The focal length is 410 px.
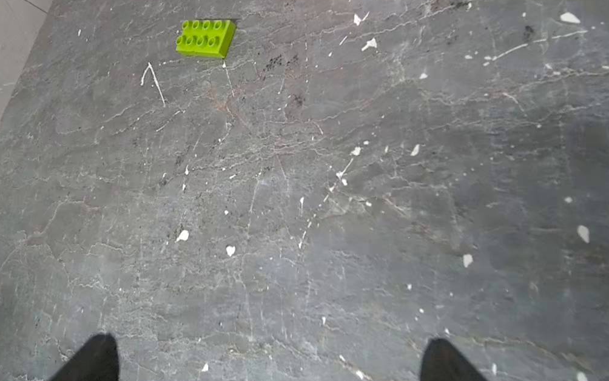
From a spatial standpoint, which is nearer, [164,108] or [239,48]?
[239,48]

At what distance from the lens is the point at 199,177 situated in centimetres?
33.2

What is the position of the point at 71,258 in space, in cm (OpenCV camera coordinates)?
(-22.9, 6.1, 39.6)

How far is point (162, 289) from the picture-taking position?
0.324 meters

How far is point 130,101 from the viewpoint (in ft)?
1.351

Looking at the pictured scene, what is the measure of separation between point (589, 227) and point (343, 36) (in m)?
0.181

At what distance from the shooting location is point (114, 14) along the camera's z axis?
484 millimetres

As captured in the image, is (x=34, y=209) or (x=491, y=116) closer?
(x=491, y=116)

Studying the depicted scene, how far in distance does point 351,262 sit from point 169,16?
32.3 cm

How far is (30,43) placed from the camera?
0.674m

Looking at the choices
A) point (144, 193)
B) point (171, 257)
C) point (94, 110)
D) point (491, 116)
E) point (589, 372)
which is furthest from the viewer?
point (94, 110)

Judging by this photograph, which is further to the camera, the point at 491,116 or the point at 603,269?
the point at 491,116

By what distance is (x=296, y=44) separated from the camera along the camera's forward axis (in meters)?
0.312

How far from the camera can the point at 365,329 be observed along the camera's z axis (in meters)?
0.240

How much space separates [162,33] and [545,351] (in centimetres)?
40.5

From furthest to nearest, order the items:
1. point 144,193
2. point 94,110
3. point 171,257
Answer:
point 94,110 > point 144,193 > point 171,257

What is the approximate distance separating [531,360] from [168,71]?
35.1 cm

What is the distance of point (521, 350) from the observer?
203mm

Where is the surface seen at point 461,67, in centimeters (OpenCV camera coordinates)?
(9.2, -6.9, 24.1)

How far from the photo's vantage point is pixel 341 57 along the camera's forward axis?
0.942ft

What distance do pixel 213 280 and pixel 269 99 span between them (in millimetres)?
132

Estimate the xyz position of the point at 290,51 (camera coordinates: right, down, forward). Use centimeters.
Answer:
(-1.2, -10.4, 31.3)

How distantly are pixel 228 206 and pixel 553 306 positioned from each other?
204mm
